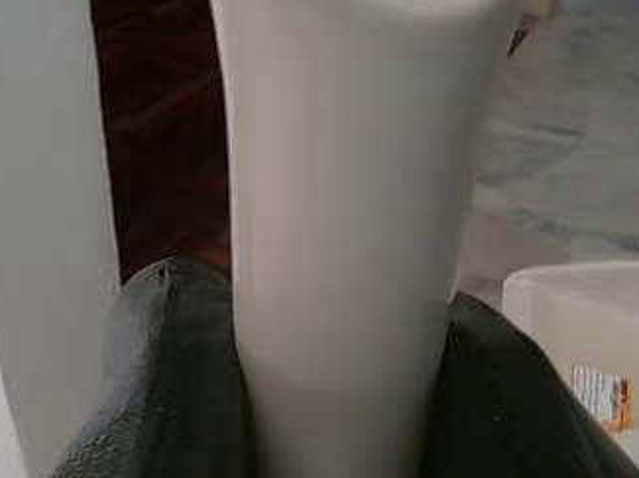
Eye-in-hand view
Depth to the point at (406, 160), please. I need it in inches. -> Roughly 2.5 in
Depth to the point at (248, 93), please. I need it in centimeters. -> Roughly 6.3 cm
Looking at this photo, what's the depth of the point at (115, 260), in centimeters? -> Roughly 69.9 cm
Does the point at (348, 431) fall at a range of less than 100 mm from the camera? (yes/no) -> Yes
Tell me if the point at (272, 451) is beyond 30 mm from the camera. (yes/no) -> Yes
